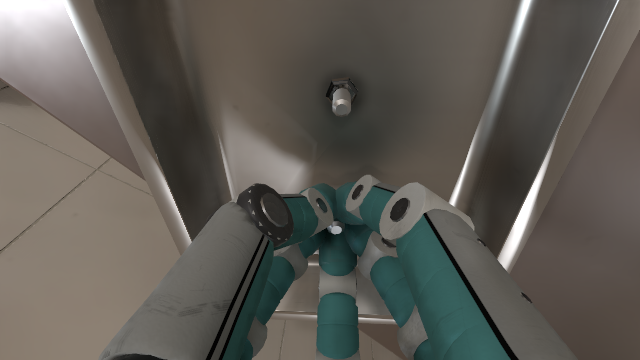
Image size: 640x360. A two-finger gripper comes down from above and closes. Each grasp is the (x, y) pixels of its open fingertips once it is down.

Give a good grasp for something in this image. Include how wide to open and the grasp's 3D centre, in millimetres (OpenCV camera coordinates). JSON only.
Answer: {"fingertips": [[303, 91], [380, 89]], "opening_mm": 35, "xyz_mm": [10, -41, 138]}

